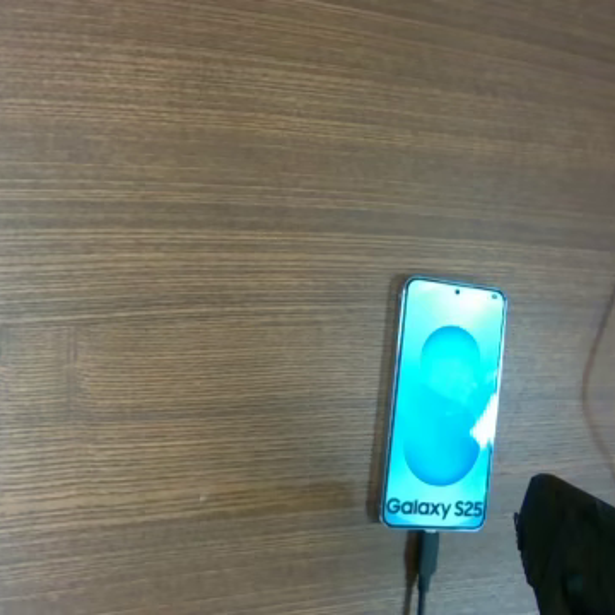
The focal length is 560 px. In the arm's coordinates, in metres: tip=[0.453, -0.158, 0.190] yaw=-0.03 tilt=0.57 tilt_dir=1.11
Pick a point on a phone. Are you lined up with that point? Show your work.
Phone: at (443, 424)
Spot straight below the gripper: (151, 392)
Error right in the picture ≈ 0.170 m
Error up in the picture ≈ -0.021 m
Picture right, in the arm's axes = (cos(yaw), sin(yaw)) = (cos(-0.03), sin(-0.03)) = (1.000, -0.030)
Picture up, in the arm's axes = (-sin(yaw), cos(yaw)) = (0.030, 1.000)
Move = error right × picture right + error up × picture up = 0.170 × (1.000, -0.030) + (-0.021) × (0.030, 1.000) = (0.169, -0.026) m
New position = tip + move = (0.453, -0.158) + (0.169, -0.026) = (0.622, -0.184) m
Length of the move = √(0.169² + (-0.026)²) = 0.171 m
Lined up (within 0.02 m)? 0.171 ≥ 0.02, so no
